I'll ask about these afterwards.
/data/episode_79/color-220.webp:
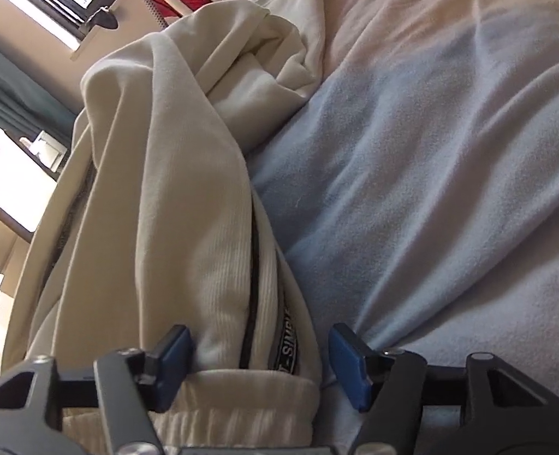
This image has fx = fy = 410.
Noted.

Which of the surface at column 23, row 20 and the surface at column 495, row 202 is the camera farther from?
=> The surface at column 23, row 20
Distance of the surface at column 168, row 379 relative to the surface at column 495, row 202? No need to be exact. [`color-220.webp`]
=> 5 inches
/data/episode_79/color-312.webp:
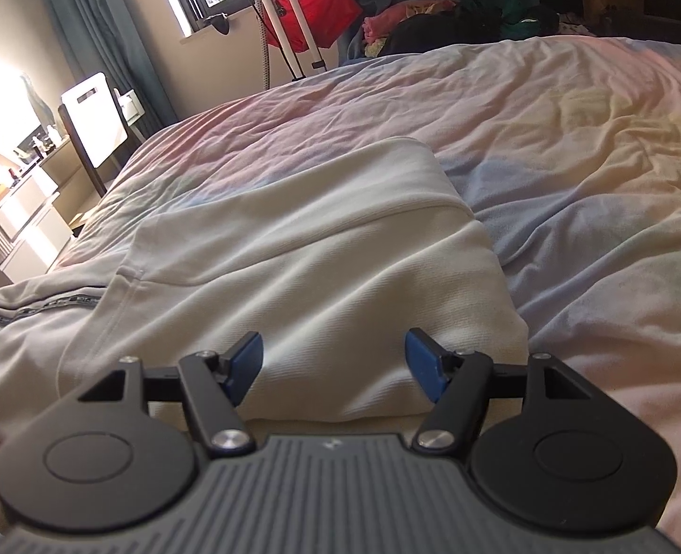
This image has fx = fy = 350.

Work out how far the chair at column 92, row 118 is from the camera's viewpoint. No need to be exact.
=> 42 inches
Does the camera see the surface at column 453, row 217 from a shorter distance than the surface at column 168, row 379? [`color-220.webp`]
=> No
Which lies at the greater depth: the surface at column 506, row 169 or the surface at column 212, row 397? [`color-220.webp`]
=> The surface at column 506, row 169
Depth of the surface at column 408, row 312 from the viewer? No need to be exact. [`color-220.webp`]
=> 6 inches
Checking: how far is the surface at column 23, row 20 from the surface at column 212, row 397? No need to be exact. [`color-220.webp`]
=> 77 inches
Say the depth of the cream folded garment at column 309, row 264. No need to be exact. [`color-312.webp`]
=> 8 inches
